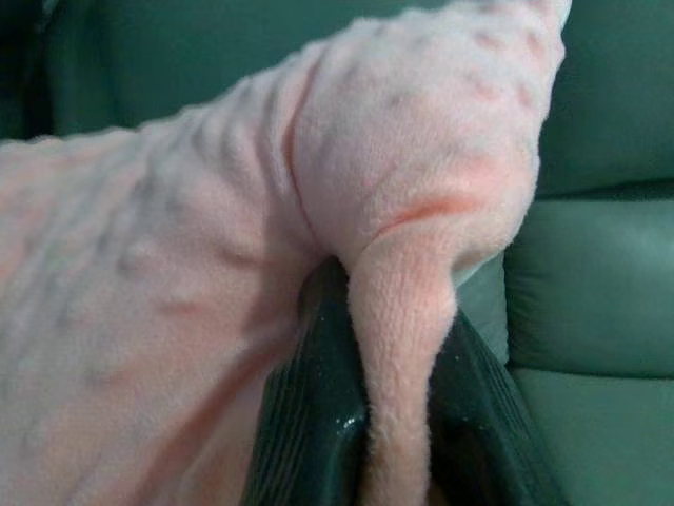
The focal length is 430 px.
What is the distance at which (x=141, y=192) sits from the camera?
127 millimetres

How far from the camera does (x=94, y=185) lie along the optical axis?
15.3 centimetres

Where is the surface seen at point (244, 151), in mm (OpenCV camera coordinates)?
(-23, -25, 108)

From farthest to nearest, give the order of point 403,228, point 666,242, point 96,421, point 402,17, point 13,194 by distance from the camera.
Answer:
point 666,242 → point 13,194 → point 402,17 → point 96,421 → point 403,228

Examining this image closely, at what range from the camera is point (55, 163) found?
18.1 cm

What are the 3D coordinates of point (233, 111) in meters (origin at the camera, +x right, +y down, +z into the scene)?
(-0.030, -0.039, 0.121)

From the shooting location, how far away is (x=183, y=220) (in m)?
0.106

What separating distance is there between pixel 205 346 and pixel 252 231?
0.028 meters

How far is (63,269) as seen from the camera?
12.4 cm

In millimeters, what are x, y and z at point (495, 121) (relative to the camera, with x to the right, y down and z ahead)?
(33, -26, 88)

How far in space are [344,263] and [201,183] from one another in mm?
50

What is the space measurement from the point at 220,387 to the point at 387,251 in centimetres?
5.3

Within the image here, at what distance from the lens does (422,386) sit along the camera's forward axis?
59mm

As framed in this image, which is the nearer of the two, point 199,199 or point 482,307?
point 199,199

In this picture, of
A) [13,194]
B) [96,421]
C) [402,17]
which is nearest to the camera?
[96,421]

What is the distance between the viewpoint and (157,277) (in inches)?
4.08

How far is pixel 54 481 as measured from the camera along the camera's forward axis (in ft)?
0.295

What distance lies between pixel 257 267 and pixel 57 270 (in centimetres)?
6.8

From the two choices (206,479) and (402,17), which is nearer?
(206,479)

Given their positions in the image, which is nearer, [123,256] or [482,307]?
[123,256]

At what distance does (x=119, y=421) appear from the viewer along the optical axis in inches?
3.64

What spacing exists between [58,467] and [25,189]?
5.11 inches

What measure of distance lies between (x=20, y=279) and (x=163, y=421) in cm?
7.8
